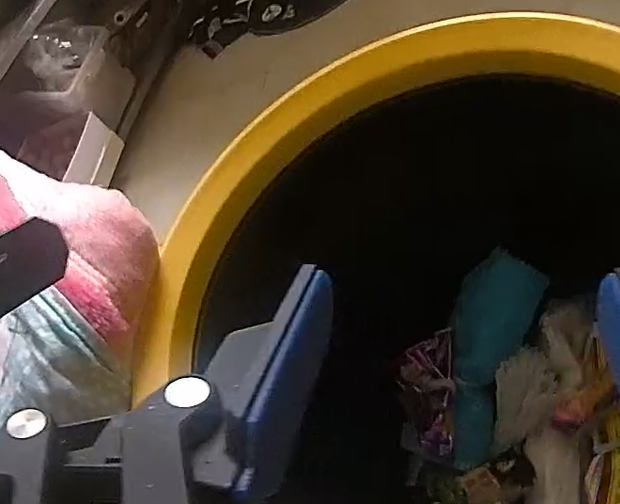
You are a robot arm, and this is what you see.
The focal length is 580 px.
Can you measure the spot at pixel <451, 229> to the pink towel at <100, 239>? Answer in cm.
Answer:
19.9
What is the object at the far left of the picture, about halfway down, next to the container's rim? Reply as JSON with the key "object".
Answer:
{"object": "folded fabric"}
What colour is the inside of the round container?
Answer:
The inside of the round container is black.
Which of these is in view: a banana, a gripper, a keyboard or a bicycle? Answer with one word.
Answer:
Gripper
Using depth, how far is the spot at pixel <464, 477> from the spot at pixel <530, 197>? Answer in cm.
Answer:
18.3
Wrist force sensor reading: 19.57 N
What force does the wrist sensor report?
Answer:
19.57 N
